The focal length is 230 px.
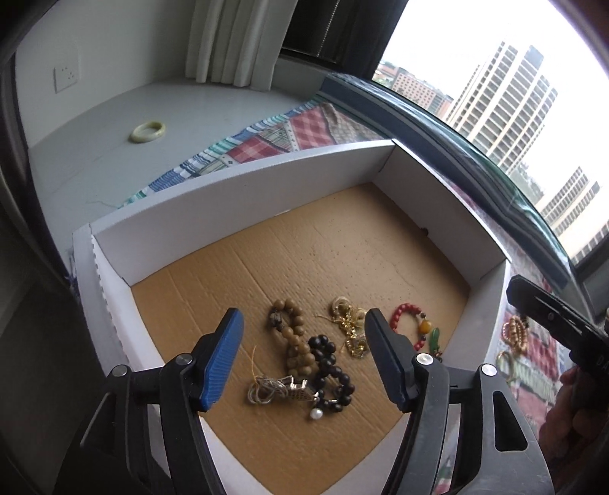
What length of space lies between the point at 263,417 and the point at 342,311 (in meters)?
0.140

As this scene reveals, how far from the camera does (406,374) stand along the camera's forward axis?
6.7 cm

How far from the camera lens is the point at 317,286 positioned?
0.266 metres

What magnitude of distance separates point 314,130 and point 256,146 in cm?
17.0

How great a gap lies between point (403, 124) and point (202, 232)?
61.5 centimetres

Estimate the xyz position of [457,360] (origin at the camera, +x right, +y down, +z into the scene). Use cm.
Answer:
(18.1, 12.6, 20.9)

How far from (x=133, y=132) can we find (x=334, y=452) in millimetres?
608

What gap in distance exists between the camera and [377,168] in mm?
397

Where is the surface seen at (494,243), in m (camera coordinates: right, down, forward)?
(0.316, -0.014, 0.292)

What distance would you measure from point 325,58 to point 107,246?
0.884m

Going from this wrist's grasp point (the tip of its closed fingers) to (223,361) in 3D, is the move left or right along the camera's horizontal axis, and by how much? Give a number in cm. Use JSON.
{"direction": "left", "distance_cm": 3.1}

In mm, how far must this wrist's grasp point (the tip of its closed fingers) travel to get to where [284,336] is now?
94

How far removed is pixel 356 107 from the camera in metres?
0.583

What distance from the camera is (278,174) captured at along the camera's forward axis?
238 millimetres

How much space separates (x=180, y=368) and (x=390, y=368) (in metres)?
0.076

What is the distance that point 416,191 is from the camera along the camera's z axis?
0.375 m

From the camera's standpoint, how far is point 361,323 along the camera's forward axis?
24.8 cm

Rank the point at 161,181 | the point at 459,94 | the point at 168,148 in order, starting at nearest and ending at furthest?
the point at 161,181 < the point at 168,148 < the point at 459,94

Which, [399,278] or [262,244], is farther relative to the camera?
[399,278]

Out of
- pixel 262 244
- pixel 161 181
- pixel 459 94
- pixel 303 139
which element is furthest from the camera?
pixel 459 94

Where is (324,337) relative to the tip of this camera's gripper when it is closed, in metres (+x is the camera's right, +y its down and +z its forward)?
(0.022, 0.050, 0.093)

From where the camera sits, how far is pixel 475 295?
313 millimetres

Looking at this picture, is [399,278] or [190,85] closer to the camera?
[399,278]

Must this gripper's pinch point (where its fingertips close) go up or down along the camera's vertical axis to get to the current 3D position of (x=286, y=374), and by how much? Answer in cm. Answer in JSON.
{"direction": "down", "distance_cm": 8.1}

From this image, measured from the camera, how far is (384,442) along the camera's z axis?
6.86 inches

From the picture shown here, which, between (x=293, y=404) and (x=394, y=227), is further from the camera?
(x=394, y=227)

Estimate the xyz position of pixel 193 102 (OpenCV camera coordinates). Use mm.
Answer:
(-288, -395, 478)
